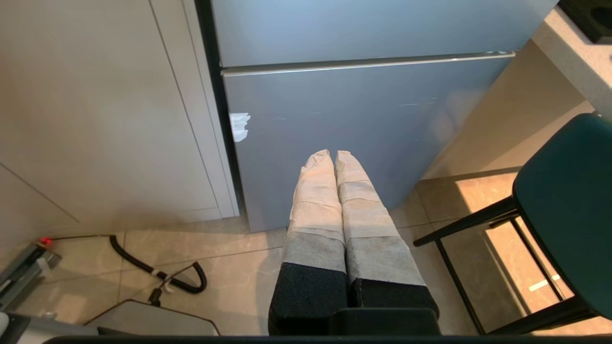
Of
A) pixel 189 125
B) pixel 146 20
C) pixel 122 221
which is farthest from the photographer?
pixel 122 221

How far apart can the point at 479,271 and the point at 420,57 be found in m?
0.99

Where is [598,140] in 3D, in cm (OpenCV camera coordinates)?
(51.5, -5.2, 53.3)

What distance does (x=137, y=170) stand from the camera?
0.90m

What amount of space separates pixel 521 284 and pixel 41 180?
167.8cm

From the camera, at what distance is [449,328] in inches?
43.15

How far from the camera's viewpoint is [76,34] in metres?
0.54

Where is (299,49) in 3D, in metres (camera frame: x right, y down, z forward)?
(-0.006, -0.211, 0.547)

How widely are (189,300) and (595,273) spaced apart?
3.777 ft

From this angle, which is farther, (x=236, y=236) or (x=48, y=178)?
(x=236, y=236)

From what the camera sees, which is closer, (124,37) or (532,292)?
(124,37)

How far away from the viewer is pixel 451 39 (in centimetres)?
58.9

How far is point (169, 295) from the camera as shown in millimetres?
1133

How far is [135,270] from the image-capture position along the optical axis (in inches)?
46.18

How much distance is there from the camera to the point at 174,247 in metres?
1.21

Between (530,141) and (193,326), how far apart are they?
1.40 m

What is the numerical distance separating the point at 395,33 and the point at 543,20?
0.990 ft

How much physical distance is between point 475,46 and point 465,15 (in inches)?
3.64

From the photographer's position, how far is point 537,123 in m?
1.07

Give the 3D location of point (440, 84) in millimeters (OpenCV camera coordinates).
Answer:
(308, -192, 695)

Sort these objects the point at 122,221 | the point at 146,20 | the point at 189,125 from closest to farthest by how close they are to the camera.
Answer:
the point at 146,20
the point at 189,125
the point at 122,221

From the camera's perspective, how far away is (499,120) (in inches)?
39.20

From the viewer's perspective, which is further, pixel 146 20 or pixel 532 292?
pixel 532 292
